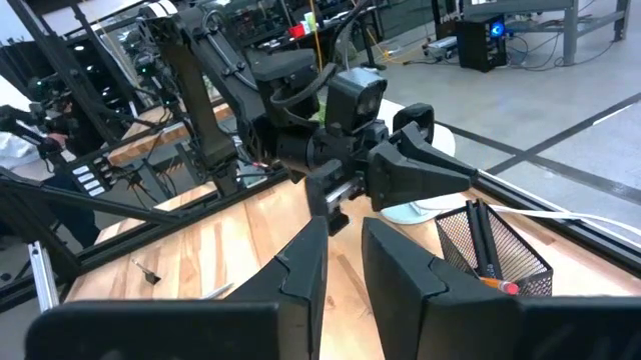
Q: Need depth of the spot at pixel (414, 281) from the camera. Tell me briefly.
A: Seen from the camera, the spot at pixel (414, 281) lies at a depth of 66mm.
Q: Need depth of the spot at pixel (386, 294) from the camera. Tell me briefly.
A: Seen from the camera, the spot at pixel (386, 294) lies at a depth of 83mm.
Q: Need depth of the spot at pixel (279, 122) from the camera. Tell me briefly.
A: Seen from the camera, the spot at pixel (279, 122) lies at a depth of 335mm.
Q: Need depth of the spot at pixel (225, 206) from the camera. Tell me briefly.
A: Seen from the camera, the spot at pixel (225, 206) lies at a depth of 714mm.
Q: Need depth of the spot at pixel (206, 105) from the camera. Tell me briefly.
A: Seen from the camera, the spot at pixel (206, 105) lies at a depth of 583mm.
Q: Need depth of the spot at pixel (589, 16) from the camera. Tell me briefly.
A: Seen from the camera, the spot at pixel (589, 16) lies at a depth of 2836mm.
